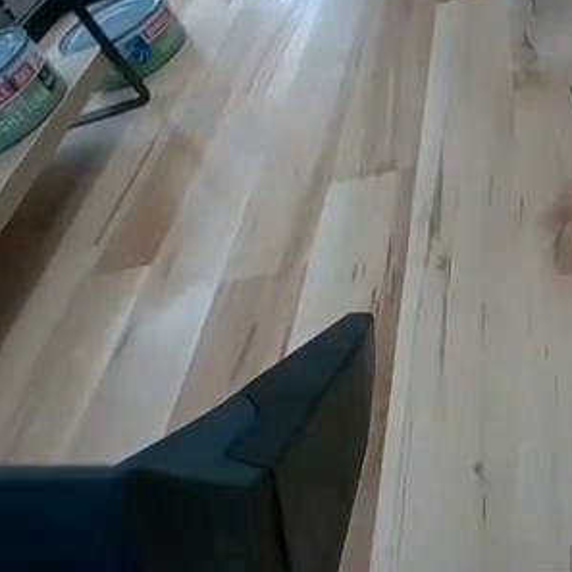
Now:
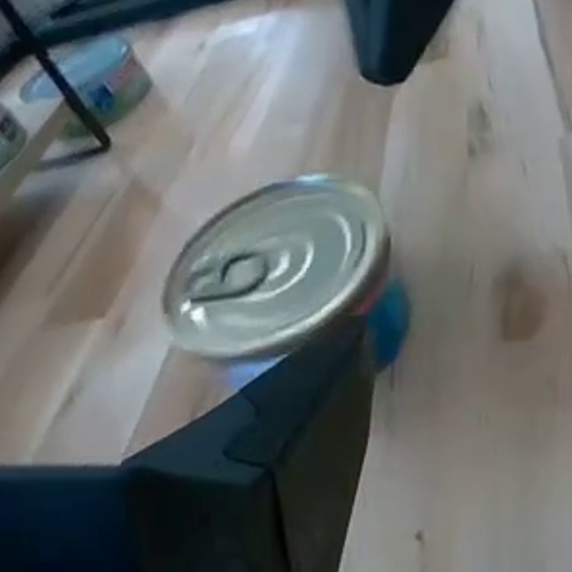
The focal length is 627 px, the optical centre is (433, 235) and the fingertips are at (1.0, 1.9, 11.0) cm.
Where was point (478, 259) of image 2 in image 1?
[527, 191]
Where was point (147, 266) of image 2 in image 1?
[190, 213]
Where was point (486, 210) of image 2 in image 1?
[534, 141]
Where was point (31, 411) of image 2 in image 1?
[89, 353]
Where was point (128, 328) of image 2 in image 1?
[175, 272]
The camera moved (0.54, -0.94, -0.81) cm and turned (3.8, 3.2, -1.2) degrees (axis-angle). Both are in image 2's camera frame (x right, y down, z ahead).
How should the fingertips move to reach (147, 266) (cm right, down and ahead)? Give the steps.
In image 1: (190, 213)
Lens distortion: small, but the parallax is too slight for a reliable depth
Depth by eye ≈ 31.5 cm
Right of the camera = (x − centre x) × depth / focal length = (147 − 433) × 31.5 / 627 = -14.4 cm
Down from the camera = (y − centre y) × depth / focal length = (266 − 235) × 31.5 / 627 = 1.6 cm
From the fingertips = (right, down, depth) − fingertips = (-14.4, 1.6, 31.5) − (1.0, 1.9, 11.0) = (-15.4, -0.3, 20.5) cm
Would the fingertips close on that exact spot? no
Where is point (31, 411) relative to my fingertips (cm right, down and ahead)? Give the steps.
In image 1: (89, 353)
Lens distortion: small
Corrected for the turn = (89, 353) rotated by (-3.8, -3.2, 1.2) degrees = (33, 393)
Shift in y = 393 − 411 = -18 px
Pixels from centre = 393 − 235 = 158 px
Depth = (focal length × move down − pixels from centre × move ahead) / shift = (627 × (-0.94) − 158 × (-0.81)) / (-18) = (-589.38 − (-127.98)) / (-18) = -461.4 / (-18) = 25.6 cm
Right of the camera ≈ -16.6 cm
Down from the camera ≈ 7.3 cm
From the fingertips = (right, down, depth) − fingertips = (-16.6, 7.3, 25.6) − (1.0, 1.9, 11.0) = (-17.6, 5.4, 14.6) cm
Would the fingertips close on that exact spot? no
